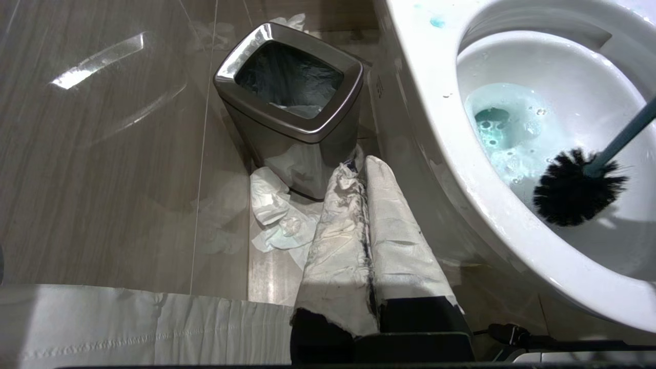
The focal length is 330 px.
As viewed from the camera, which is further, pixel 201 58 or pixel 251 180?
pixel 251 180

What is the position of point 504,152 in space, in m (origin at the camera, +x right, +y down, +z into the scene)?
(0.304, -0.056, 0.581)

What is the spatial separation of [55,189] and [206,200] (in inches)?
11.44

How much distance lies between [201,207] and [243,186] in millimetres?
241

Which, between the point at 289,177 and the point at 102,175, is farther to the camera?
the point at 289,177

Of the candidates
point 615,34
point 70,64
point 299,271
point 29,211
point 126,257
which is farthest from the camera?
point 299,271

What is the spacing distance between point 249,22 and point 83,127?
0.742 m

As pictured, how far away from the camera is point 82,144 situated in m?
0.298

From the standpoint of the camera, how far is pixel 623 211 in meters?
0.445

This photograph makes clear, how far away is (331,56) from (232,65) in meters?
0.176

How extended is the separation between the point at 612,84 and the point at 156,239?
67.2cm

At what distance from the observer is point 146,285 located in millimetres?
372

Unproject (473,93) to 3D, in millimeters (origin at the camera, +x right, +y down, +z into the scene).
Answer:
(247, -157, 573)

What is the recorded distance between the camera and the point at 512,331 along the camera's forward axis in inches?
21.86

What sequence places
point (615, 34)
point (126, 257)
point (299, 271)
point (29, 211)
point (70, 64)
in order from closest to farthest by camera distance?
1. point (29, 211)
2. point (70, 64)
3. point (126, 257)
4. point (615, 34)
5. point (299, 271)

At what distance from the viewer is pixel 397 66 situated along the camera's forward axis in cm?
44.1

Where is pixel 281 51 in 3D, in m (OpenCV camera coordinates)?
(-0.088, -0.252, 0.637)

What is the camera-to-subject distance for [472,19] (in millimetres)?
447

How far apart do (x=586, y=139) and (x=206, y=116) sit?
2.036 feet

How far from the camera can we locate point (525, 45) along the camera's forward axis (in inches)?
20.92

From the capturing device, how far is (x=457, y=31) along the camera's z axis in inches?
17.23

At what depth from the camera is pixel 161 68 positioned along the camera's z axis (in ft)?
1.446
